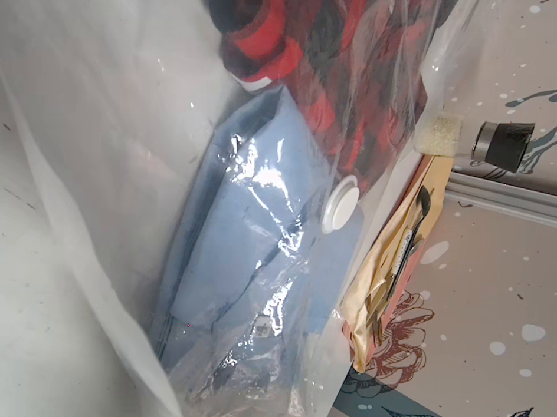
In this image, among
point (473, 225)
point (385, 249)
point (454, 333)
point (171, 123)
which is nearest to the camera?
point (171, 123)

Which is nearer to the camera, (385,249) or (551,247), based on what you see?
(385,249)

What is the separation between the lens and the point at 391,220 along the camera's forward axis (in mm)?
671

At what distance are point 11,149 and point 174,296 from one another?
4.84 inches

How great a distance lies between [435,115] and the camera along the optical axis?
640mm

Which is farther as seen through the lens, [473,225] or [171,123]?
[473,225]

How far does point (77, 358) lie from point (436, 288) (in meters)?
0.817

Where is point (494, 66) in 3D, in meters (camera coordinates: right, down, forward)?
(0.325, -0.207, 0.728)

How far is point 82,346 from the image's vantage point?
197mm

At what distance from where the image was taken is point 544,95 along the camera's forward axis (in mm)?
745

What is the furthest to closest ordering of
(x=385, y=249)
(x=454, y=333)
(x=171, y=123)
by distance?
(x=454, y=333) > (x=385, y=249) > (x=171, y=123)

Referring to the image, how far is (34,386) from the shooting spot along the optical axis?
0.176m

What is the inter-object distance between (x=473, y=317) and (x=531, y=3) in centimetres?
50.5

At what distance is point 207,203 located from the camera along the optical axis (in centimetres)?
22.3

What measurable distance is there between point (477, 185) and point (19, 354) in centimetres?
94.9

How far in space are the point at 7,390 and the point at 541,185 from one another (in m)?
0.996

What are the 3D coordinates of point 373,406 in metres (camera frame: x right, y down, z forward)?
(0.176, 0.366, 0.816)

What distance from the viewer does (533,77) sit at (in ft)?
2.371

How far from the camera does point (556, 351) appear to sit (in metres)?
0.793

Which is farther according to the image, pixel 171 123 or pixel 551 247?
pixel 551 247

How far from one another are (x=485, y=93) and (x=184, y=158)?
2.320 feet

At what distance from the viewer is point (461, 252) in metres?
0.917

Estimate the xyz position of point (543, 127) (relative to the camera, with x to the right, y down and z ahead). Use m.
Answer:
(0.434, -0.125, 0.799)
